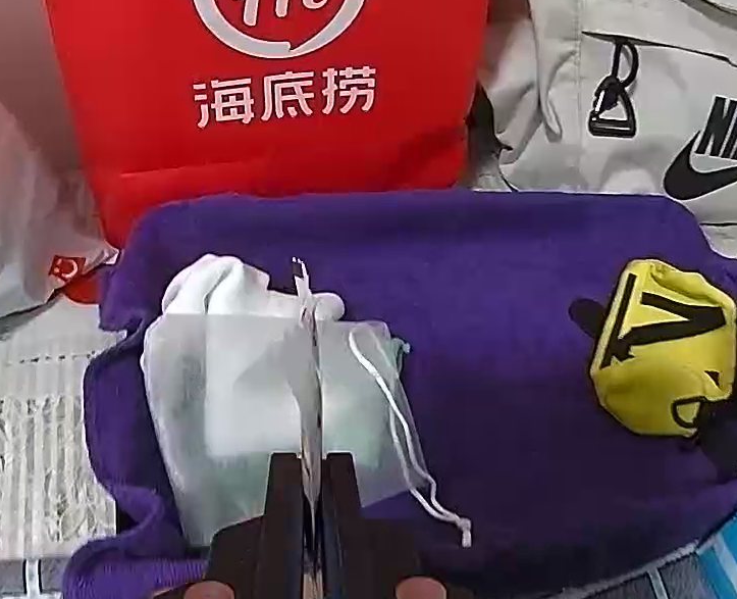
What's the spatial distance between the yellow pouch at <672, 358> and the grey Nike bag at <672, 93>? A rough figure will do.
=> 187 millimetres.
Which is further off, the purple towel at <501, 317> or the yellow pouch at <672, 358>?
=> The purple towel.
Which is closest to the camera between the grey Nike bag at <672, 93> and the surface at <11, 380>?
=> The surface at <11, 380>.
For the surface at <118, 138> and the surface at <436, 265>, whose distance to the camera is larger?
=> The surface at <436, 265>.
